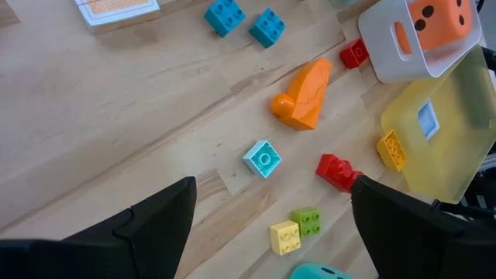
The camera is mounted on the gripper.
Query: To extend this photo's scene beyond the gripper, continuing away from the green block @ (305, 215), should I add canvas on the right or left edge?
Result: left
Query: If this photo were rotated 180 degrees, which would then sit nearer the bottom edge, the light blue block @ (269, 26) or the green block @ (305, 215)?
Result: the light blue block
